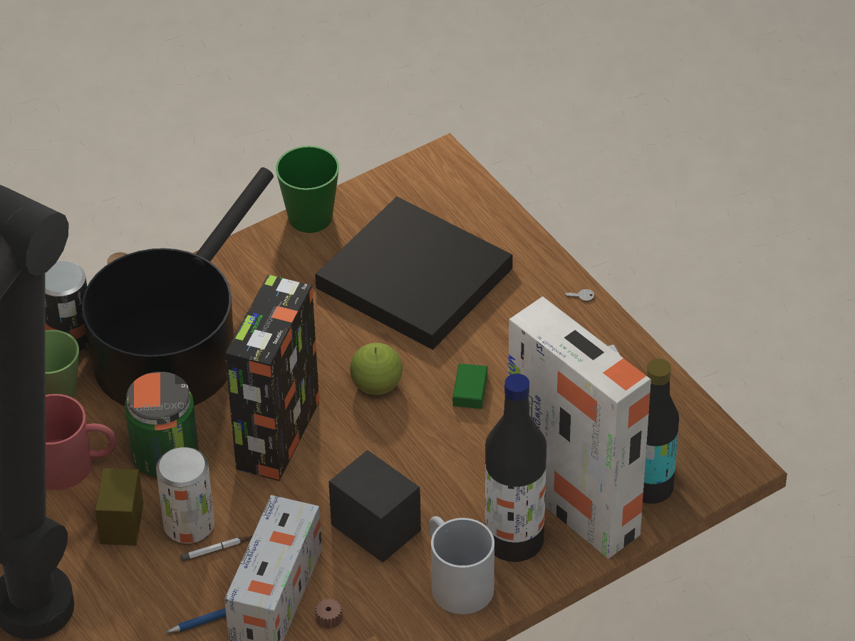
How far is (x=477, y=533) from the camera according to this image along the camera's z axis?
3.523 m

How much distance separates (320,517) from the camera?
363.8 cm

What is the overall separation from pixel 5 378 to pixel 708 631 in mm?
1723

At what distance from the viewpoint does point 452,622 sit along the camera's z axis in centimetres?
351.9

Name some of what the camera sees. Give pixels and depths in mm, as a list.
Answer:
- cup (308, 186): 4016 mm
- box (273, 571): 3464 mm

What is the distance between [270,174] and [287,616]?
2.252 feet

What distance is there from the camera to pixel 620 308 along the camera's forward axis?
3.886m

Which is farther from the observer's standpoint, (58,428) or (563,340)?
(58,428)

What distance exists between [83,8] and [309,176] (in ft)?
6.017

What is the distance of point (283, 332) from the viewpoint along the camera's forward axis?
3.551 meters

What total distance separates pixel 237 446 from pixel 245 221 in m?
1.662

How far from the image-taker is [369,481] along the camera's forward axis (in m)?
3.563

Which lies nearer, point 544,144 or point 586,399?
point 586,399

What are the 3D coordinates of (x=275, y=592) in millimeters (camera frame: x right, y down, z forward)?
(-187, 334, 3442)

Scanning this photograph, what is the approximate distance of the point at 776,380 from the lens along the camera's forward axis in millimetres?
4989

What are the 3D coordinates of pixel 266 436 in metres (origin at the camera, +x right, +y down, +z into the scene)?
(-0.208, 0.149, 3.621)

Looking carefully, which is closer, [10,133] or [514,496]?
[514,496]

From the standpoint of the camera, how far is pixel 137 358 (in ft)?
12.090
